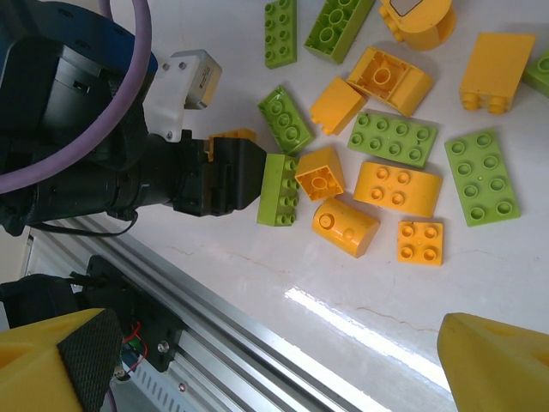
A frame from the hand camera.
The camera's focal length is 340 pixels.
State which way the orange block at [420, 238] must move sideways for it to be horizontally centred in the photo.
left
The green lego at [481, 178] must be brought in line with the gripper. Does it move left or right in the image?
left
